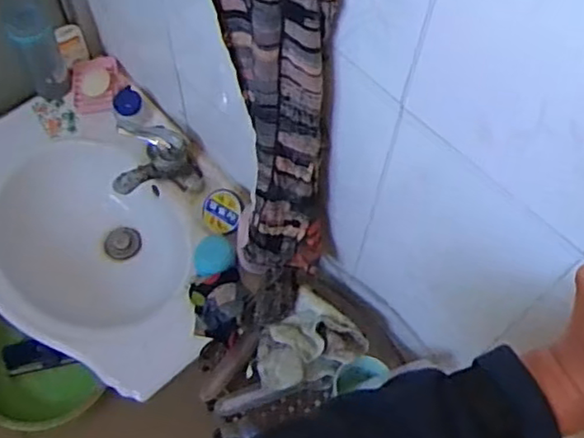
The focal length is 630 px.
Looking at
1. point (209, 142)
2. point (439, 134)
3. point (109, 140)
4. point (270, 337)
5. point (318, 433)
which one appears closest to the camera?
point (318, 433)

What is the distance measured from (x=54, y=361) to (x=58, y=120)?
747mm

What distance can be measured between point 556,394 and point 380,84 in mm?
308

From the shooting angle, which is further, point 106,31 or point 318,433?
point 106,31

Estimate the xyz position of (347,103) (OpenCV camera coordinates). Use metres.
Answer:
(0.057, -0.119, 0.649)

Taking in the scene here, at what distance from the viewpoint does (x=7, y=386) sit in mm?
1528

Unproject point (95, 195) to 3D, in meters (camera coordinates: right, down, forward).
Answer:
(-0.381, -0.047, 1.223)

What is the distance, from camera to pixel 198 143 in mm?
1072

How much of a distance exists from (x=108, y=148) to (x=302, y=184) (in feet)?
1.911

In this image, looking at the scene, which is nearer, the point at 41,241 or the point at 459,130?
the point at 459,130

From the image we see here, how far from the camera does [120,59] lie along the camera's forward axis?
119.0 centimetres

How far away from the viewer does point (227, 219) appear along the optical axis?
102.2 cm

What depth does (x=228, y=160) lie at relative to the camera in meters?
1.074

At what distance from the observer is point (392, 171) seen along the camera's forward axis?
664mm

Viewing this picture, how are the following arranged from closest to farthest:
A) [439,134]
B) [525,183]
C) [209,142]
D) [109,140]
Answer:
[525,183]
[439,134]
[209,142]
[109,140]

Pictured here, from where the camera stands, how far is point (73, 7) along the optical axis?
109.2 centimetres

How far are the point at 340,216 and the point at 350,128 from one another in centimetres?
16.8

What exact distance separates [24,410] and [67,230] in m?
0.568

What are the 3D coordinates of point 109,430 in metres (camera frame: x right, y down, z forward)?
(-0.436, 0.505, 1.519)

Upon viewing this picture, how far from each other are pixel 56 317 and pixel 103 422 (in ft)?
1.384

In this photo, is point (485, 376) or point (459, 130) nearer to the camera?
point (485, 376)

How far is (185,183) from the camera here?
107.7 cm

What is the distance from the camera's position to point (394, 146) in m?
0.629
